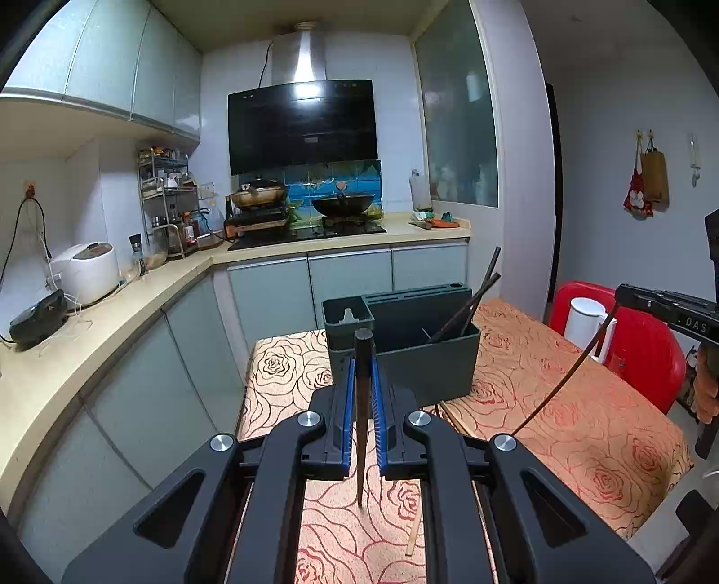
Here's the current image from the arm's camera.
### What's the distance from my viewpoint to the rose-patterned tablecloth seen at column 561, row 404? Round it.
Approximately 0.33 m.

### Please report the distance between the lens and point column 483, row 196. Round it.
Approximately 1.07 m.

### Where along the depth axis is point column 400, row 211, counting from the camera? Round it.
Approximately 1.72 m.

